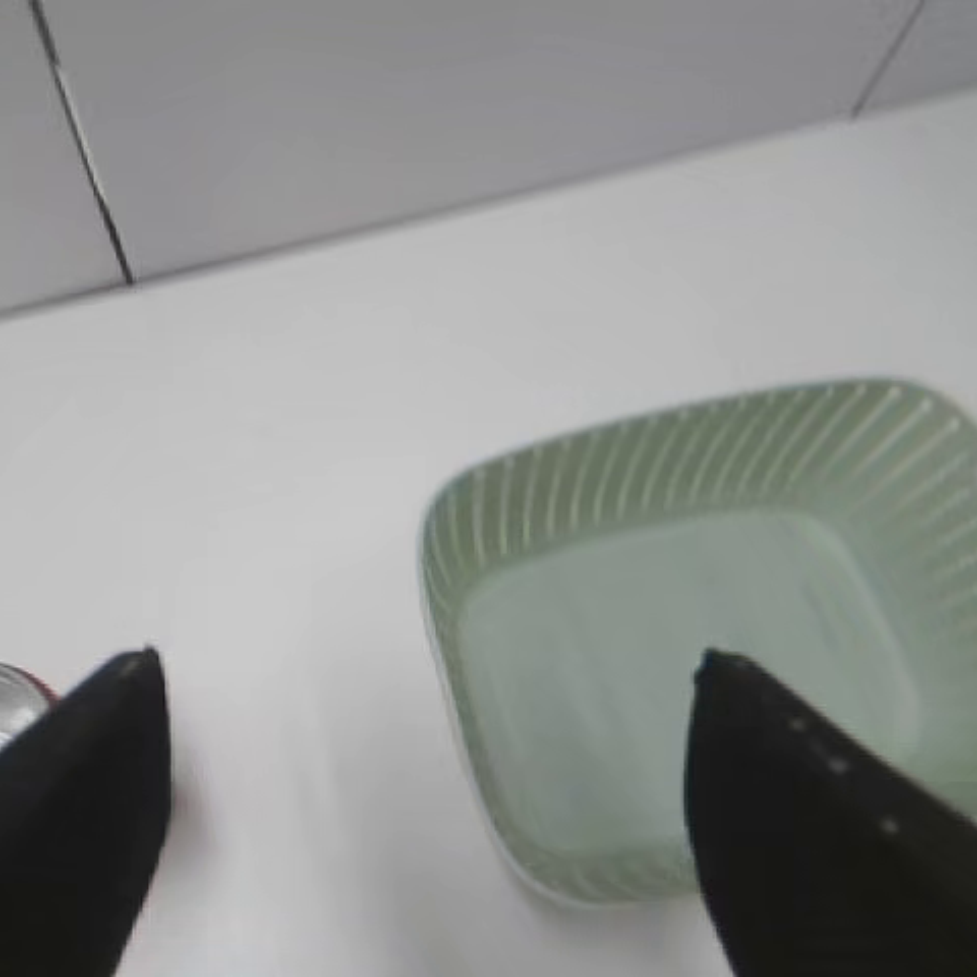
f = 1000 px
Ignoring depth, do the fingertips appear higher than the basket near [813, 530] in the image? no
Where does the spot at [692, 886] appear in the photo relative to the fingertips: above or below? below
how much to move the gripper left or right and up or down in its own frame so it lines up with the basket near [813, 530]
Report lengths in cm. 18.2cm right and 12.3cm down
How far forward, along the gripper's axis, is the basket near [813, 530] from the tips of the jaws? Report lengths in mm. 314mm
